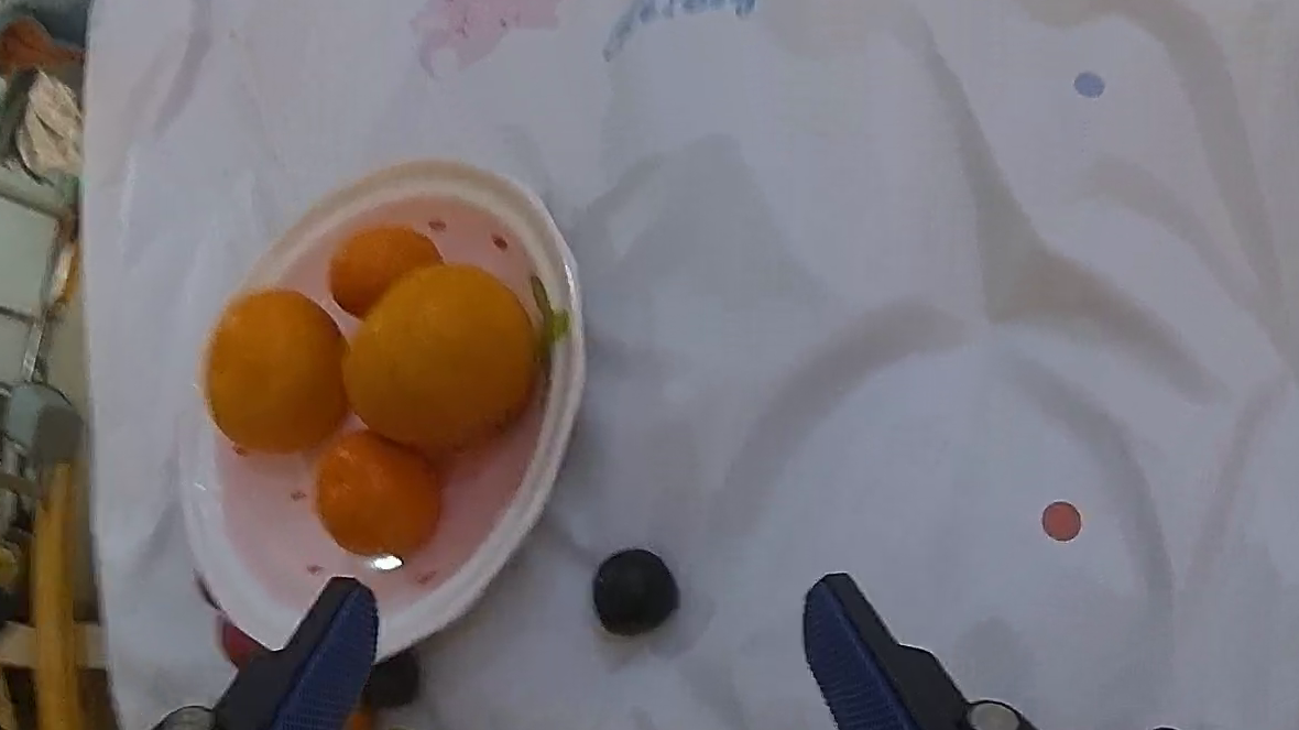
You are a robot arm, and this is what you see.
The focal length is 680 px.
> Is the dark plum less than 0.04m in width?
yes
> Where the plate at 557,380 currently is, that's where the dark plum at 635,591 should go; what's the move in the camera's left/right, up/down and forward/back directions? Report lengths in metres. Roughly is fine.
0.02m to the left; 0.06m up; 0.03m forward
